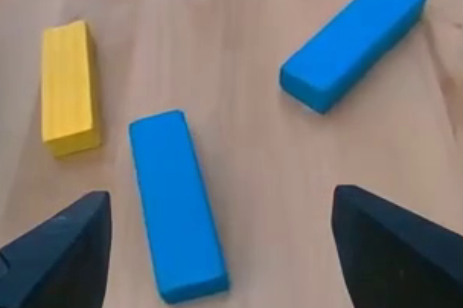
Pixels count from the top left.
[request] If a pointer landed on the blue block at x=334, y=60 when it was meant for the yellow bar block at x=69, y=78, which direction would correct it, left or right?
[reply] Left
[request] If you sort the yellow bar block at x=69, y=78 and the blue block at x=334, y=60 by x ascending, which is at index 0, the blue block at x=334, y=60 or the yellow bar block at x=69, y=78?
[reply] The yellow bar block
